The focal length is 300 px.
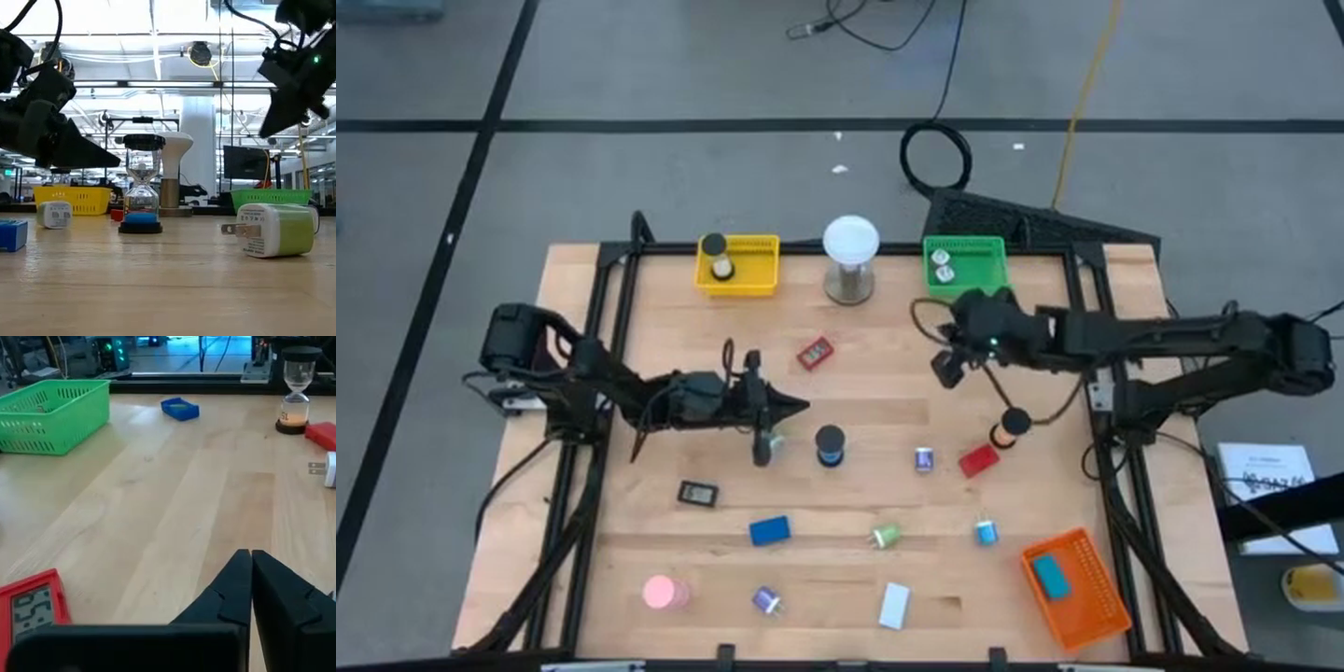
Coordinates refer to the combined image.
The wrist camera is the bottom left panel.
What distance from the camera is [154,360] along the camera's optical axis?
4.536 m

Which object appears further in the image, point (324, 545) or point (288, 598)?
point (324, 545)

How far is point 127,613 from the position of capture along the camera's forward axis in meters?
0.192

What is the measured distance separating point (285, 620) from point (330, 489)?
0.243m

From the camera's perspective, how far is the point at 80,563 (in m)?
0.237

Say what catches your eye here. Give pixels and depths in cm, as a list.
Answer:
- red timer (33,611): 19.1 cm

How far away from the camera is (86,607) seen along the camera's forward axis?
0.202 m

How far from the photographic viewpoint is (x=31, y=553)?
0.255 metres

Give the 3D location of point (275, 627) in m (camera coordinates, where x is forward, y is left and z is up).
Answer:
(0.071, -0.026, -0.031)

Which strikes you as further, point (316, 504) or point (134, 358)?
point (134, 358)

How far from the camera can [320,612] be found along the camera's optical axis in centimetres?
5.8

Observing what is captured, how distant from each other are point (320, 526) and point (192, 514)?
10.8 centimetres

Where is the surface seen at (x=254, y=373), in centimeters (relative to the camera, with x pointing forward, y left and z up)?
(56.5, -16.6, 25.3)

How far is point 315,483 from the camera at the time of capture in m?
0.276

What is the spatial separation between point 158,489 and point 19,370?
411.6cm

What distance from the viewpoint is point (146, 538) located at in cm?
24.8

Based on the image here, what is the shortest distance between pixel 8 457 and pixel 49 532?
19.0 cm

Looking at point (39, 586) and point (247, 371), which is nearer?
point (39, 586)
